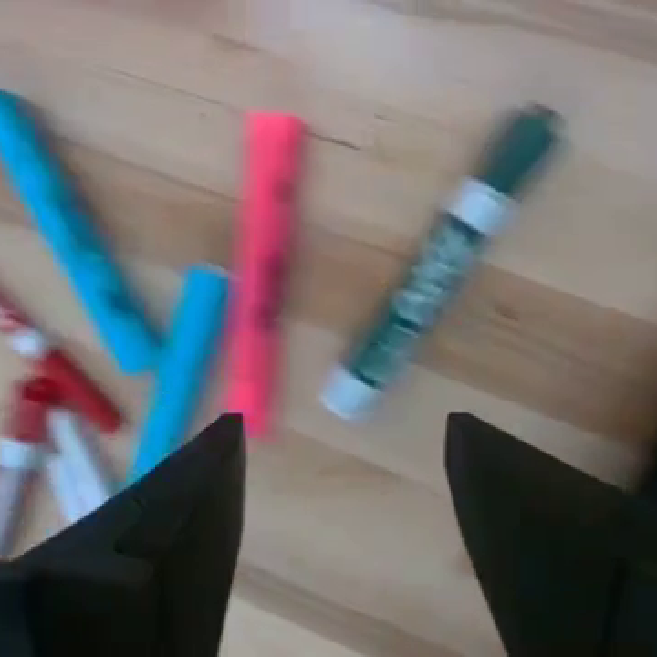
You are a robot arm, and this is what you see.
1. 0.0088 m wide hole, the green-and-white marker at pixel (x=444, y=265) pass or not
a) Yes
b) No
b
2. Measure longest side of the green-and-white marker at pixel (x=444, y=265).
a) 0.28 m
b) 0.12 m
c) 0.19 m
b
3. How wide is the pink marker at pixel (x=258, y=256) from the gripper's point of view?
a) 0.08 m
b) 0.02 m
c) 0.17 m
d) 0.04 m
b
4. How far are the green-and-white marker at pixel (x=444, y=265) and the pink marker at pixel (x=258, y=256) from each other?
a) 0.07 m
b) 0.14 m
a
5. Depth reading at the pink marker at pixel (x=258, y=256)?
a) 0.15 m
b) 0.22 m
b
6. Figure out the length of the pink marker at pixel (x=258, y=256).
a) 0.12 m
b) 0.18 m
a
